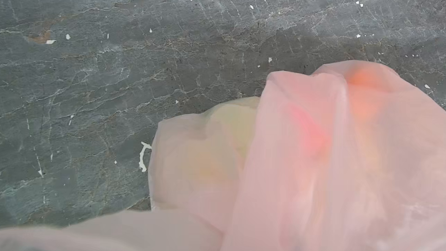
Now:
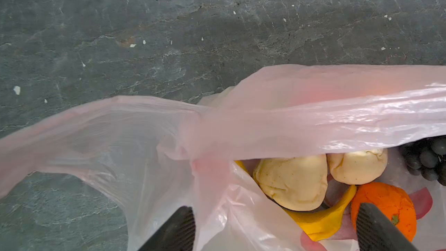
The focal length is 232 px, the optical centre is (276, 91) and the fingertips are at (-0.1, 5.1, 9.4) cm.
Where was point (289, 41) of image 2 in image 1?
[258, 30]
